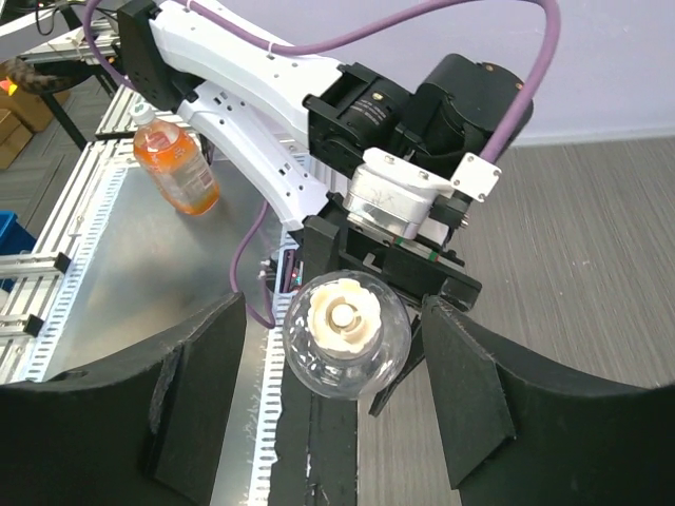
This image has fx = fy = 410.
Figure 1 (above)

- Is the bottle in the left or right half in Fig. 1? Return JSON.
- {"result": "left"}
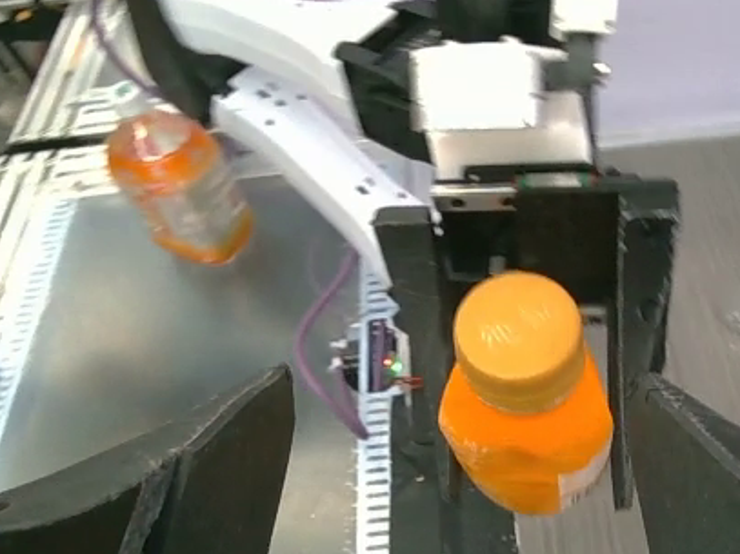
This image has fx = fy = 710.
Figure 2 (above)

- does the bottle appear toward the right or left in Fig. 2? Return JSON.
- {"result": "right"}
